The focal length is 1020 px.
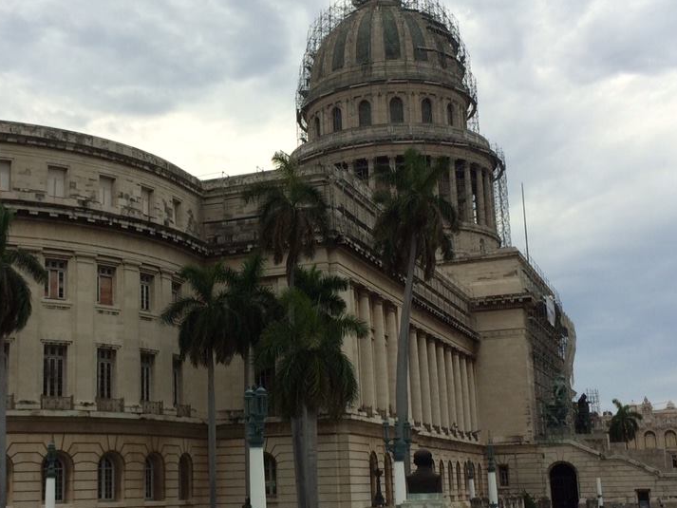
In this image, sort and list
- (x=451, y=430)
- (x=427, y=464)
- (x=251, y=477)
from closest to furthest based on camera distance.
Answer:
(x=427, y=464)
(x=251, y=477)
(x=451, y=430)

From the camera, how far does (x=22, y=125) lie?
4962cm

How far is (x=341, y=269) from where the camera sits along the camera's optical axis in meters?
58.0

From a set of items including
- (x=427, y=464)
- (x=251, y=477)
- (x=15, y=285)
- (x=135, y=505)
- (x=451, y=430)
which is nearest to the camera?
(x=427, y=464)

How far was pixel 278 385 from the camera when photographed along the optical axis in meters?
44.1

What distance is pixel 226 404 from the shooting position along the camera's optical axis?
189 ft

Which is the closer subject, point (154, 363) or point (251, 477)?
point (251, 477)

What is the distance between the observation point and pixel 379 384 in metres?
64.4

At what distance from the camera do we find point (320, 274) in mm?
53096

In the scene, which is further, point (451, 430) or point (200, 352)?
point (451, 430)

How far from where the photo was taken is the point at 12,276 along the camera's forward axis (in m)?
42.2

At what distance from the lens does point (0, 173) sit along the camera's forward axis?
161ft

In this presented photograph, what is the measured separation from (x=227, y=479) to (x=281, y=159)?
19636 mm

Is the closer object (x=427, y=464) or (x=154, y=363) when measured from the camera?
(x=427, y=464)

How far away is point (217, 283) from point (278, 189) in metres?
7.85

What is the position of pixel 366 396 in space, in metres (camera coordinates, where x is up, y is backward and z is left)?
(-8.39, -60.23, -1.65)

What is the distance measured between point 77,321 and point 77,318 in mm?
144

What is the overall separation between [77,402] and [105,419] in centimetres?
166

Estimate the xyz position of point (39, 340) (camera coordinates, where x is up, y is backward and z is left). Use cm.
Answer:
(-419, -4848, 1452)

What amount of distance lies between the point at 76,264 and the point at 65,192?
12.3 feet

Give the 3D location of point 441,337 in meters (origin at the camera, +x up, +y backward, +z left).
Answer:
(-6.51, -80.15, -7.97)

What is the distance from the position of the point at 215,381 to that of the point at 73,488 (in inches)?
484

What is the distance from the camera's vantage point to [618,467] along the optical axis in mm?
81735
